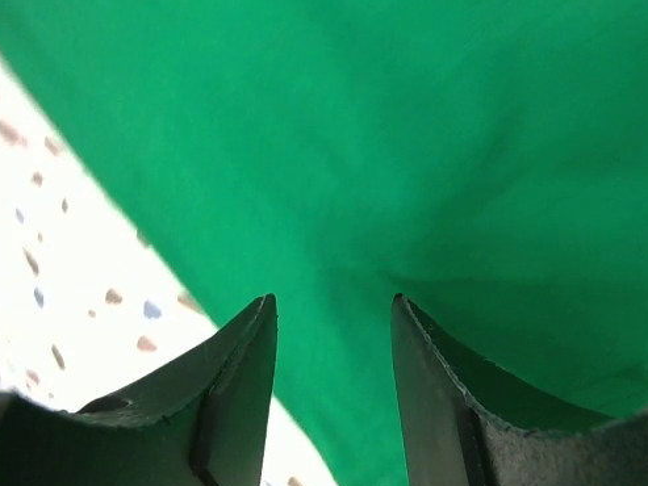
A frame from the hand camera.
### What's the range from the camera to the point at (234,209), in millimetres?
About 195 mm.

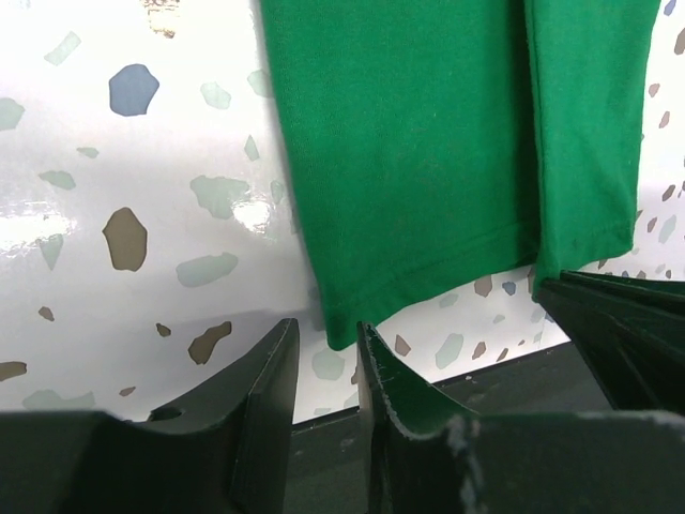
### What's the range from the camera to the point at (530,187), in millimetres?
About 203 mm.

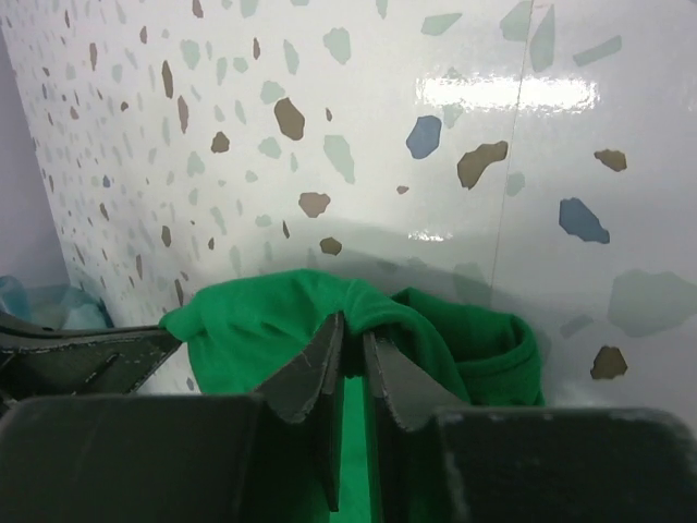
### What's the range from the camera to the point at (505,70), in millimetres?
About 120 mm.

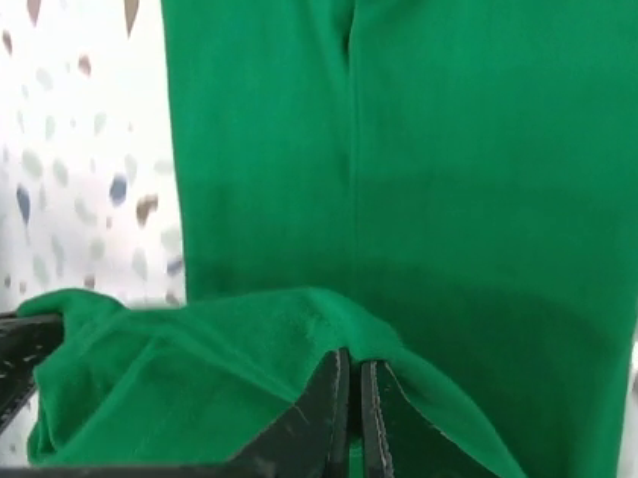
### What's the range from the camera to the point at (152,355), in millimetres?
About 213 mm.

